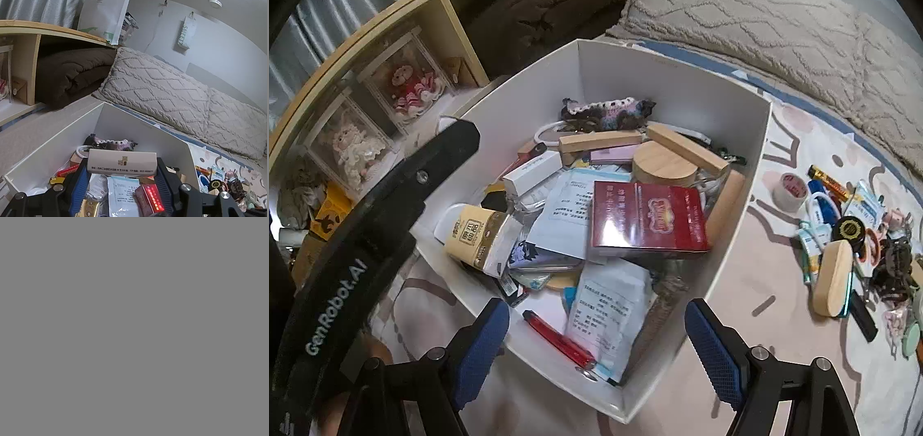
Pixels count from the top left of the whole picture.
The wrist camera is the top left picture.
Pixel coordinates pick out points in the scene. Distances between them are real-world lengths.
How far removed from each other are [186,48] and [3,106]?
1.277m

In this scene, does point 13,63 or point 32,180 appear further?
point 13,63

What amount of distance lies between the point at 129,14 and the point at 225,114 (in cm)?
94.8

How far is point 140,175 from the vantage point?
0.096 meters

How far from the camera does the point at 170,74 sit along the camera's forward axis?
2.587ft

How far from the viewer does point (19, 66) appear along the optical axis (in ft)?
1.084

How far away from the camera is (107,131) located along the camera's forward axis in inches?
14.77

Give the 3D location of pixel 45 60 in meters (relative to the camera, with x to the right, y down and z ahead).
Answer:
(-0.325, -0.198, 0.428)

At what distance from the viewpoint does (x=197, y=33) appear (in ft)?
3.422

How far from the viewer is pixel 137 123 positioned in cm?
36.0

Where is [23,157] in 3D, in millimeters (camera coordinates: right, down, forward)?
(-254, 106, 230)

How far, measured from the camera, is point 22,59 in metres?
0.323

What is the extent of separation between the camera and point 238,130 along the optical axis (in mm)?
732

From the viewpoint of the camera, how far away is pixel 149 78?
2.462 ft

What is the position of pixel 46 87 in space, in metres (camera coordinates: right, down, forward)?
(-0.284, -0.079, 0.393)

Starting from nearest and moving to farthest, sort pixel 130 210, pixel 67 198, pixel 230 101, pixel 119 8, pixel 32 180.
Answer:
pixel 67 198 → pixel 32 180 → pixel 130 210 → pixel 119 8 → pixel 230 101

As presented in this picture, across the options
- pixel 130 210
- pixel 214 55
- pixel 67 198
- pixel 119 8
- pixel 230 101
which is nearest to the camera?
pixel 67 198

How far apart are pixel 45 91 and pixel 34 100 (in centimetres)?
5.3

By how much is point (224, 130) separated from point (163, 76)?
0.515 m

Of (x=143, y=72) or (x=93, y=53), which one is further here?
(x=143, y=72)

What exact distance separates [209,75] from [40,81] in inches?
50.57

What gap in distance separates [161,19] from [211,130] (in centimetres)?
102.5

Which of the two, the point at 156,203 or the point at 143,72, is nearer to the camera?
the point at 156,203
